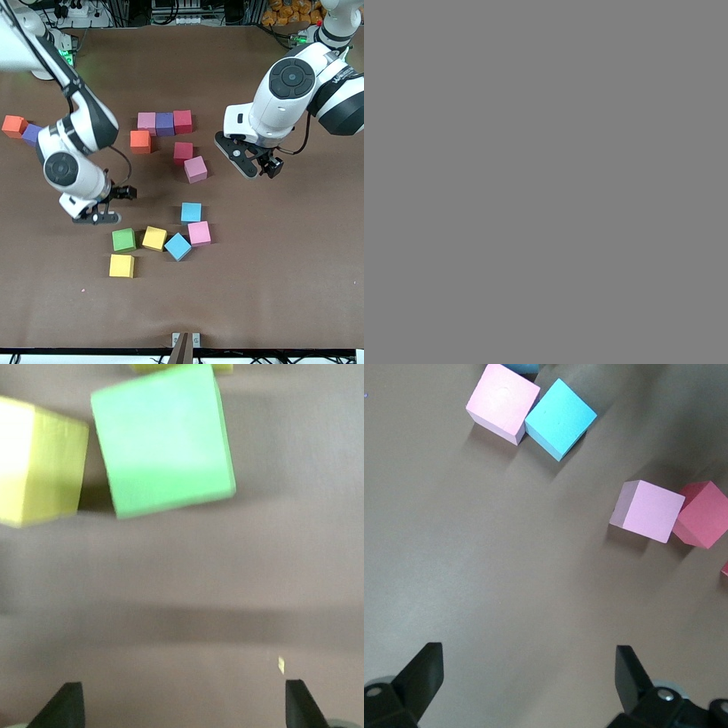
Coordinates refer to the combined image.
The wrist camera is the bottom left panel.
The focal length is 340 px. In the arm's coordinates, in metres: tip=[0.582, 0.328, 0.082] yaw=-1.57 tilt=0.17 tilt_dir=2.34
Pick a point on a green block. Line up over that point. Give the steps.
Green block: pixel (162, 439)
Spot straight below the gripper: (206, 615)
Gap right in the picture ≈ -0.012 m
Gap up in the picture ≈ 0.114 m
Picture right, in the arm's axes = (cos(yaw), sin(yaw)) = (cos(-1.57), sin(-1.57)) = (0.001, -1.000)
Picture up, in the arm's axes = (-sin(yaw), cos(yaw)) = (1.000, 0.001)
Move = gap right × picture right + gap up × picture up = -0.012 × (0.001, -1.000) + 0.114 × (1.000, 0.001) = (0.114, 0.012) m
Goal = tip + move = (0.582, 0.328) + (0.114, 0.012) = (0.696, 0.340) m
Distance to move = √(0.114² + 0.012²) = 0.115 m
Lined up to begin with (within 0.02 m)? 0.115 ≥ 0.02, so no
